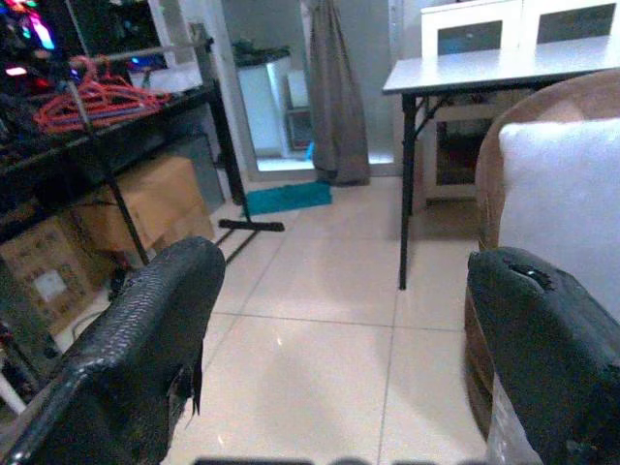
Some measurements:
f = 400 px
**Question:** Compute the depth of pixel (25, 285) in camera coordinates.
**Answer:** Depth: 127.8 cm.

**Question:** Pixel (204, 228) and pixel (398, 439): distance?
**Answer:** Just about 120.6 cm.

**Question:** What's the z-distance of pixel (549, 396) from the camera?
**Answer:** The camera is 7.0 cm from pixel (549, 396).

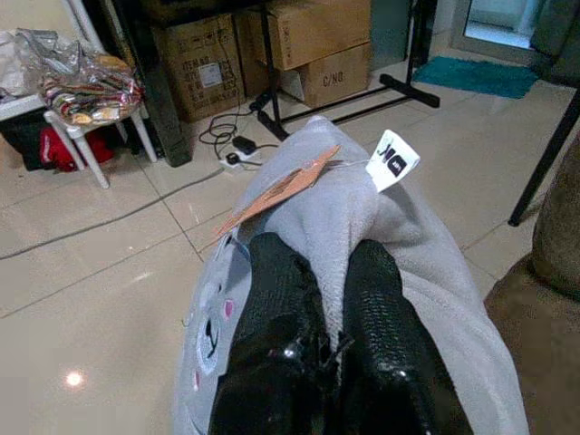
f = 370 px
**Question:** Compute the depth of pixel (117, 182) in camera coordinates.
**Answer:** Depth: 131.9 cm.

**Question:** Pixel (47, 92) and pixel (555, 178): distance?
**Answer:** Just about 129.5 cm.

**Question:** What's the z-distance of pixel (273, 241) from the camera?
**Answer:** The camera is 8.4 cm from pixel (273, 241).

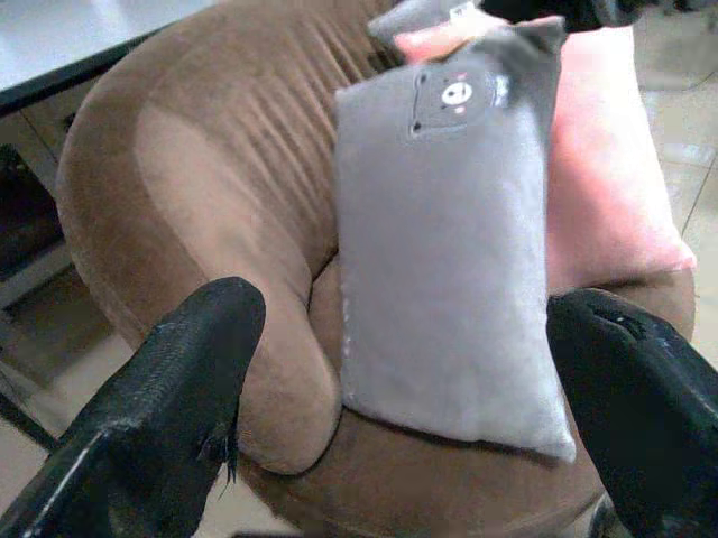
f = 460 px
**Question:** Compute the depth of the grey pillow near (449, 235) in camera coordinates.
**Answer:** Depth: 44.5 cm.

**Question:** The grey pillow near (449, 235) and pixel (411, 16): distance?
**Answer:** Just about 37.4 cm.

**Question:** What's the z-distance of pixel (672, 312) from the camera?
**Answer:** The camera is 61.9 cm from pixel (672, 312).

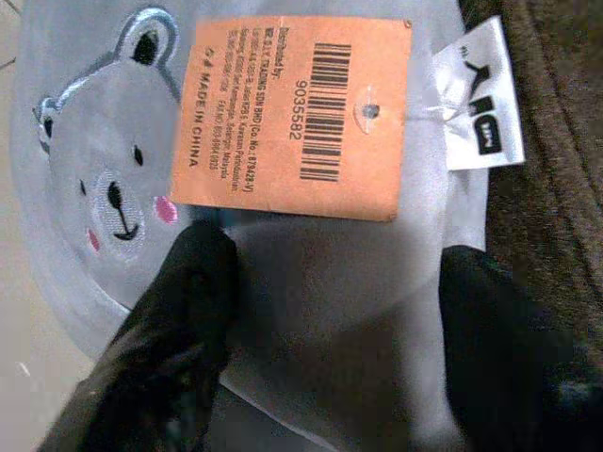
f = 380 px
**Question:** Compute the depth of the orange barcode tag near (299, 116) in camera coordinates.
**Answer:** Depth: 7.8 cm.

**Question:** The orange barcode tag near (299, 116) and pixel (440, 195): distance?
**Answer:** Just about 3.4 cm.

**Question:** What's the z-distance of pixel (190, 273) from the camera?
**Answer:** The camera is 7.6 cm from pixel (190, 273).

